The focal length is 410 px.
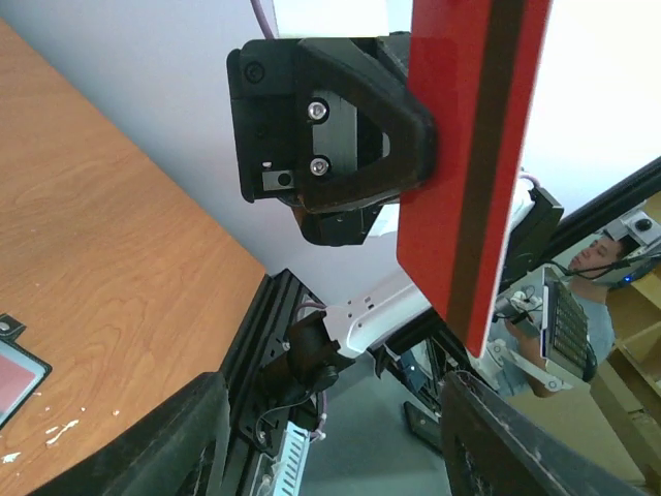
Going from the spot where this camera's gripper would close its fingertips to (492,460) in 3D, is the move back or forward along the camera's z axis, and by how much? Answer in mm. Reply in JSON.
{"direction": "back", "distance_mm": 26}

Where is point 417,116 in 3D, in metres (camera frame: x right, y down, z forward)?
(0.023, -0.034, 0.104)

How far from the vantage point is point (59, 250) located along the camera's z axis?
0.472 m

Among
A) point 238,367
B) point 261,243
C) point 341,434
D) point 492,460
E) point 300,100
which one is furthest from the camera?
point 261,243

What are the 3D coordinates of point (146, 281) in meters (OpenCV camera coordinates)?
(-0.246, 0.044, 0.548)

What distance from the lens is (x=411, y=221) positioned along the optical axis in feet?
0.416

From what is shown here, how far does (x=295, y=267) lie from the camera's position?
86.7cm

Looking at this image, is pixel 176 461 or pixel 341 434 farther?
pixel 341 434

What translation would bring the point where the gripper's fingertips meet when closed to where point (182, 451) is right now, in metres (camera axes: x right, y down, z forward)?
(-0.027, 0.001, -0.023)

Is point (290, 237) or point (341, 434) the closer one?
point (341, 434)

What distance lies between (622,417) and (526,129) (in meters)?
3.965

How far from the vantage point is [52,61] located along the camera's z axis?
2.408 ft

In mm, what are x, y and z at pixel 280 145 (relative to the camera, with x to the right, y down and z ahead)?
(-21, -46, 180)

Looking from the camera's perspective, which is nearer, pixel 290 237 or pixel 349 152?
pixel 349 152

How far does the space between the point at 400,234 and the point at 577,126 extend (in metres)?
0.726

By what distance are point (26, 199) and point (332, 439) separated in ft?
1.777

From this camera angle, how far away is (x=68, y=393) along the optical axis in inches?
15.06

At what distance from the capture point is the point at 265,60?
159mm

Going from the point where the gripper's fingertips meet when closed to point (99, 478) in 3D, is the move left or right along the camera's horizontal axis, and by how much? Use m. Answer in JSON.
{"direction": "left", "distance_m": 0.032}

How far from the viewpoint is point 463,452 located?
0.274 feet

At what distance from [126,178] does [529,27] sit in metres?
0.691

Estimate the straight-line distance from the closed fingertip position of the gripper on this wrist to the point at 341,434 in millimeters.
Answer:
631

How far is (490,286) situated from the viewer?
0.297ft

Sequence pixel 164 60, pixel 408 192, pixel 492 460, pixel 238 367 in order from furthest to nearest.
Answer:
pixel 164 60 → pixel 238 367 → pixel 408 192 → pixel 492 460

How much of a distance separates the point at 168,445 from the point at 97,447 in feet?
1.280

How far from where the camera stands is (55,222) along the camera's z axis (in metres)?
0.492

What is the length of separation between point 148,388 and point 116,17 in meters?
0.634
